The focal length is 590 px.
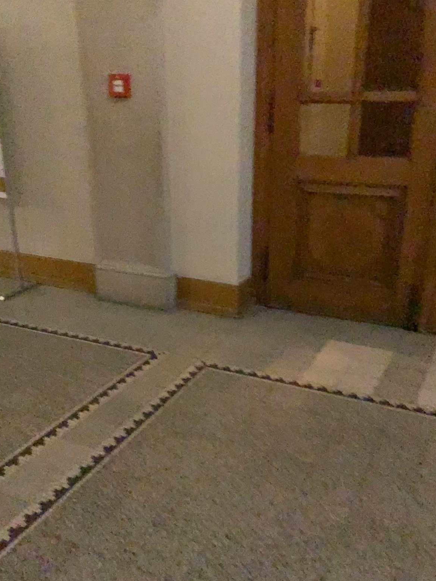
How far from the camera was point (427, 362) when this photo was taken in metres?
3.36

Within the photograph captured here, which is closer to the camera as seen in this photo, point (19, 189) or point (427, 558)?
point (427, 558)

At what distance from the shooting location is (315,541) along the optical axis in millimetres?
2038

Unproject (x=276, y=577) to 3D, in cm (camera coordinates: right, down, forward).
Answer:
(19, 92, 188)

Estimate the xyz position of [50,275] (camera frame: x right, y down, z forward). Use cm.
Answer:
(-133, -11, 471)

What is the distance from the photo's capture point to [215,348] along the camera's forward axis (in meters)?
3.54

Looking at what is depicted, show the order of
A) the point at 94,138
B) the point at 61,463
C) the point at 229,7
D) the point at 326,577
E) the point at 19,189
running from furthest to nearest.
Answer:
the point at 19,189 → the point at 94,138 → the point at 229,7 → the point at 61,463 → the point at 326,577

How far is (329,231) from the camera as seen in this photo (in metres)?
3.91

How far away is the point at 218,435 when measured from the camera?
8.73 feet

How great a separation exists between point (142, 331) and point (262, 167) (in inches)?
52.9

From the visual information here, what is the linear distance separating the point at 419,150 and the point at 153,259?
6.06 feet

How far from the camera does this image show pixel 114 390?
3064mm

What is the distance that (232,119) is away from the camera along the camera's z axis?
3.73 m

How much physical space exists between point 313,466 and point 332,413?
0.45 metres

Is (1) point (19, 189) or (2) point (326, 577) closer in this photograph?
(2) point (326, 577)

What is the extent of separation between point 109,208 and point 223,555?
2733 mm

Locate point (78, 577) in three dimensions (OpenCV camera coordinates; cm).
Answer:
(-45, 92, 188)

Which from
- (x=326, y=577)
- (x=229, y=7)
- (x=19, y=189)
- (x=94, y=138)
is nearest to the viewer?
(x=326, y=577)

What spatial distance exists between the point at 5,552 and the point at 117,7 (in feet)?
10.3

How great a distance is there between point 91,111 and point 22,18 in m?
0.87

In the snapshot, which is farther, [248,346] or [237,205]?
[237,205]

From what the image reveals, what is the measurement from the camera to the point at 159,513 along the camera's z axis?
7.11 feet

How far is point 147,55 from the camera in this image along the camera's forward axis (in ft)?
12.1
